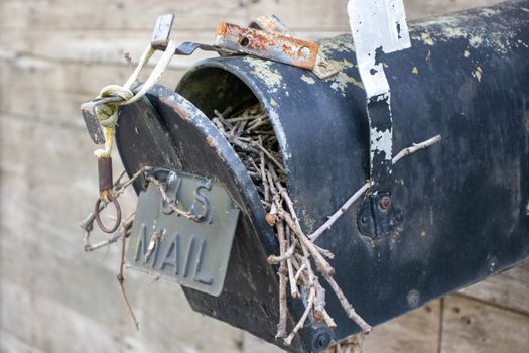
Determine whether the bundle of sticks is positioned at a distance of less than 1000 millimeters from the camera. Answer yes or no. yes
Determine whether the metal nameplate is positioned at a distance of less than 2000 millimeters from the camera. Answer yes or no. yes
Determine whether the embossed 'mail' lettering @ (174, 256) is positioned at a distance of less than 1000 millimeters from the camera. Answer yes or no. yes
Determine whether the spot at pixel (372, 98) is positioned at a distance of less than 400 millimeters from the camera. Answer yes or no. no
